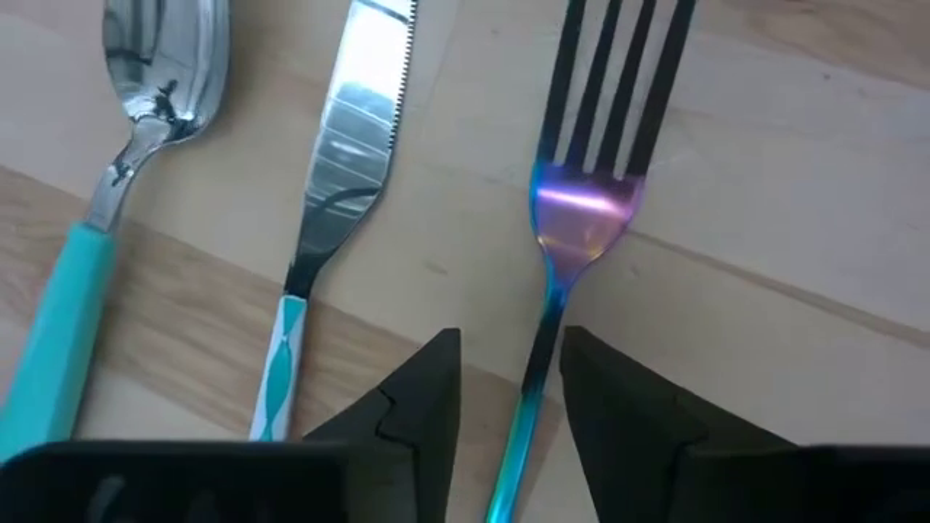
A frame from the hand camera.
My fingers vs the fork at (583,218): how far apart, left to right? From here, 12 millimeters to the right.
